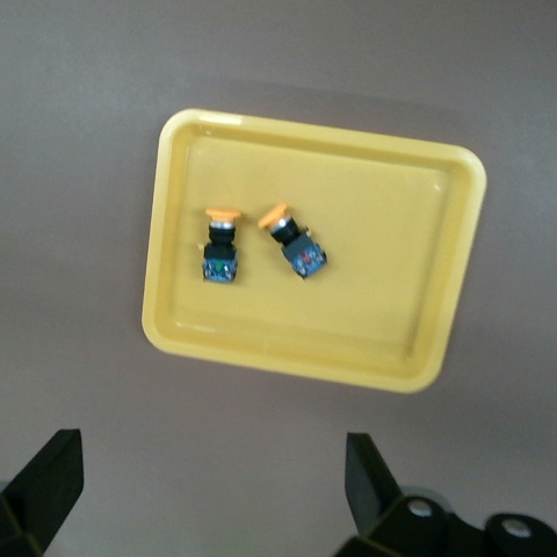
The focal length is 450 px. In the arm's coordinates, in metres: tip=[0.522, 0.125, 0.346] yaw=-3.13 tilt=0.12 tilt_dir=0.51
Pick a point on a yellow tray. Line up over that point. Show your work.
Yellow tray: pixel (389, 203)
Going straight down, the gripper lands at: (268, 279)
Gap right in the image ~ 0.130 m
Gap up in the image ~ 0.084 m
Image right, in the arm's axes = (cos(yaw), sin(yaw)) = (cos(-3.13), sin(-3.13)) = (-1.000, -0.012)
Image up, in the arm's axes = (-sin(yaw), cos(yaw)) = (0.012, -1.000)
Move = gap right * image right + gap up * image up = 0.130 * (-1.000, -0.012) + 0.084 * (0.012, -1.000) = (-0.129, -0.086) m
Goal = tip + move = (0.522, 0.125) + (-0.129, -0.086) = (0.393, 0.039) m
Distance to move = sqrt((-0.129)**2 + (-0.086)**2) = 0.155 m
Already lined up (within 0.02 m)? 0.155 >= 0.02, so no
